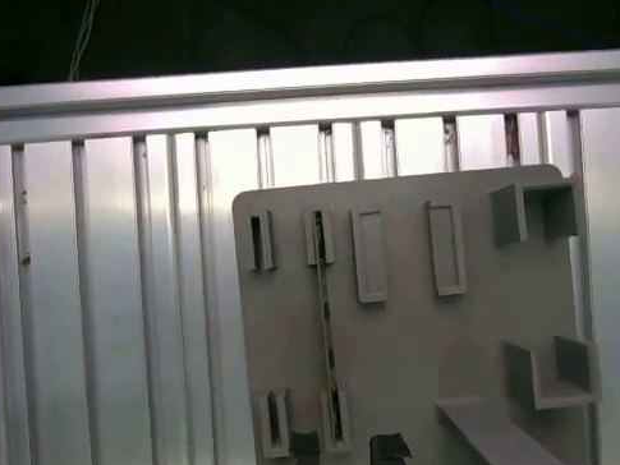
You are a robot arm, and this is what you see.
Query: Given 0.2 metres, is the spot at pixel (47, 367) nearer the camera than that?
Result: no
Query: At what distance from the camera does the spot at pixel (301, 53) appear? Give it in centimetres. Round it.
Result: 116 centimetres
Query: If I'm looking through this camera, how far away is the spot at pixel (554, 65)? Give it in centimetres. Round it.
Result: 33 centimetres
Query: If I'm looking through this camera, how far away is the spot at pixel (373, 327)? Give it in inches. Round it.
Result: 12 inches
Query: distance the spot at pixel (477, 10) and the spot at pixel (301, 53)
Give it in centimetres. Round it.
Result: 41 centimetres
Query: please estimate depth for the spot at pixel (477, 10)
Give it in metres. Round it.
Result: 1.17 metres
